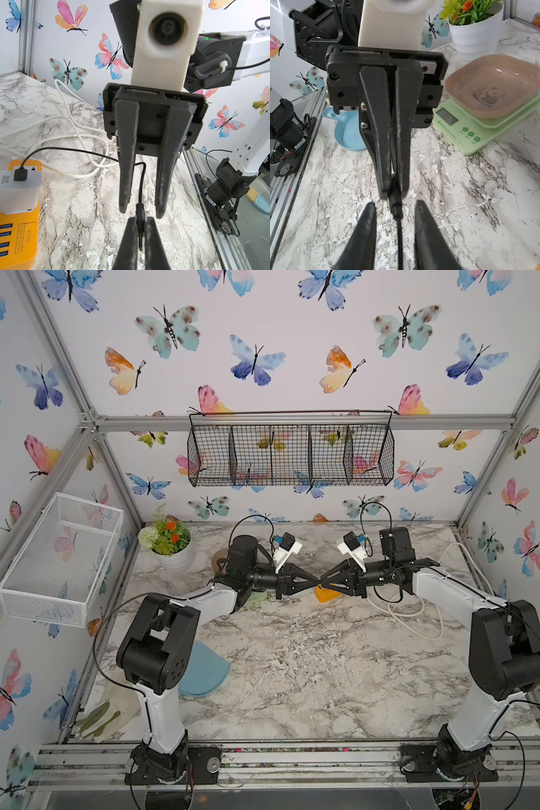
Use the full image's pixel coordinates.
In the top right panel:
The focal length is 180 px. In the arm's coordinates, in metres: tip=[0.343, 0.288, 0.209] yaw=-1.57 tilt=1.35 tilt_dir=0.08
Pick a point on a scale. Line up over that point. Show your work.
Scale: at (464, 130)
Spot straight below the gripper: (391, 212)
Error right in the picture ≈ 0.084 m
Error up in the picture ≈ 0.196 m
Picture right, in the arm's axes = (cos(yaw), sin(yaw)) = (cos(-1.57), sin(-1.57)) = (0.001, -1.000)
Picture up, in the arm's axes = (-sin(yaw), cos(yaw)) = (1.000, 0.001)
Move = error right × picture right + error up × picture up = 0.084 × (0.001, -1.000) + 0.196 × (1.000, 0.001) = (0.196, -0.084) m
Target = tip + move = (0.343, 0.288) + (0.196, -0.084) = (0.539, 0.204) m
Length of the move = √(0.196² + (-0.084)²) = 0.213 m
Lined up before moving (within 0.02 m)? 0.213 ≥ 0.02, so no
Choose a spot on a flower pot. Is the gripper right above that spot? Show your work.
Flower pot: at (476, 37)
Spot straight below the gripper: (391, 212)
Error right in the picture ≈ 0.176 m
Error up in the picture ≈ 0.393 m
Picture right, in the arm's axes = (cos(yaw), sin(yaw)) = (cos(-1.57), sin(-1.57)) = (0.001, -1.000)
Picture up, in the arm's axes = (-sin(yaw), cos(yaw)) = (1.000, 0.001)
Move = error right × picture right + error up × picture up = 0.176 × (0.001, -1.000) + 0.393 × (1.000, 0.001) = (0.393, -0.176) m
Target = tip + move = (0.343, 0.288) + (0.393, -0.176) = (0.736, 0.112) m
Length of the move = √(0.393² + (-0.176)²) = 0.431 m
Lined up (within 0.02 m)? 0.431 ≥ 0.02, so no
